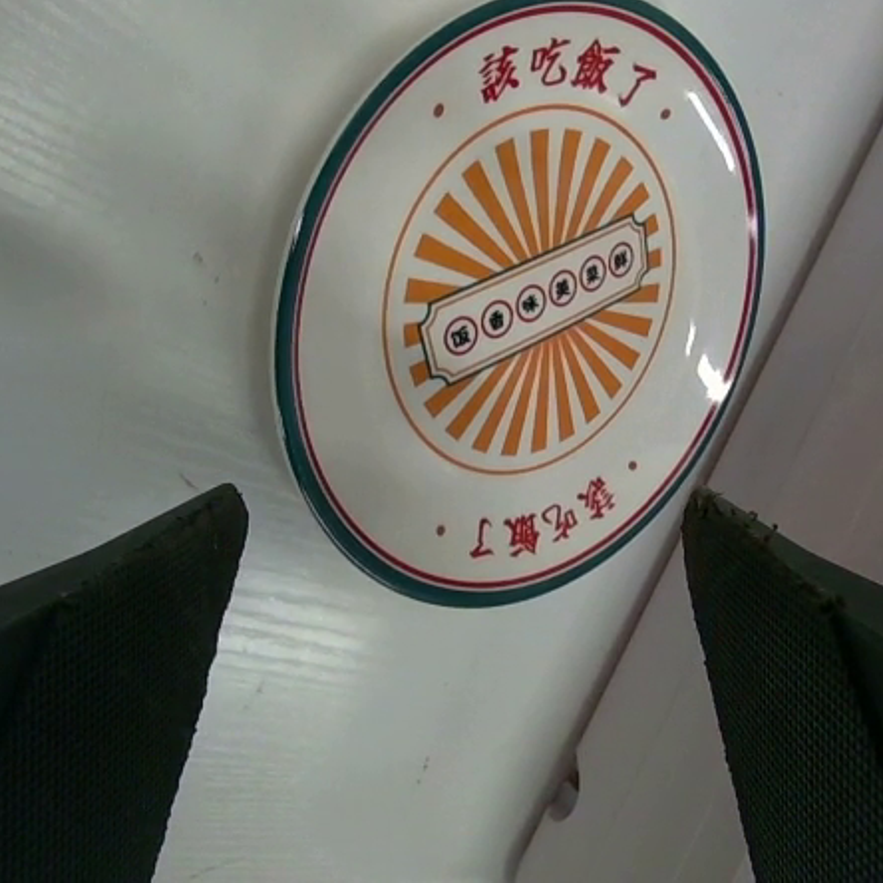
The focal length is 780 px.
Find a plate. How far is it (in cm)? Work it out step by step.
Position in the image: (518, 297)
Opposite edges: (400, 589), (635, 0)
Size in pixels = √((635 − 400)² + (589 − 0)²) = 634 px
Real size ≈ 17.3 cm
Depth = focal length × real size ÷ size in pixels = 780 × 17.3 ÷ 634 = 21.3 cm
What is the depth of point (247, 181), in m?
0.176
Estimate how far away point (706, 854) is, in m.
0.254
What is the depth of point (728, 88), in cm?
23.7
